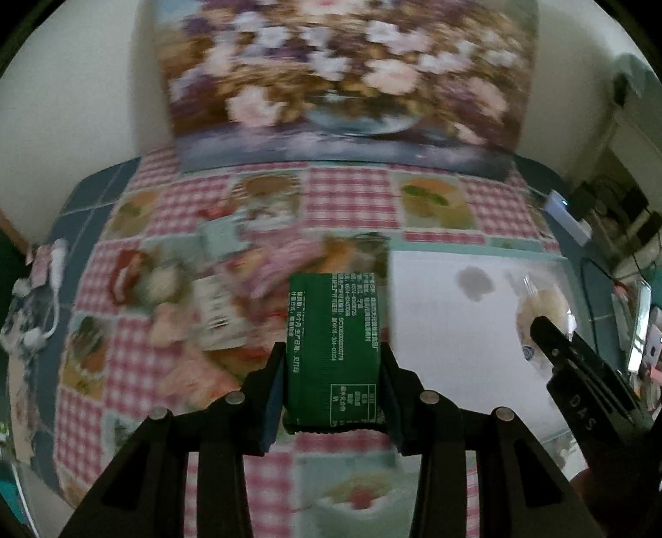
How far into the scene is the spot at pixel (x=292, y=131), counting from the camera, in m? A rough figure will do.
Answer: roughly 0.35m
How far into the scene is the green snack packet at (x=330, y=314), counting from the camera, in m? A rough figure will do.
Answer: roughly 0.11m
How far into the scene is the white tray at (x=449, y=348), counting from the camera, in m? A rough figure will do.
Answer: roughly 0.24m
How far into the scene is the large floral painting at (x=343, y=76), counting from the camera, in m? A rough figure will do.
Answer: roughly 0.29m
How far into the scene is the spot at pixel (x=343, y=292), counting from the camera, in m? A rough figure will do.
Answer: roughly 0.11m
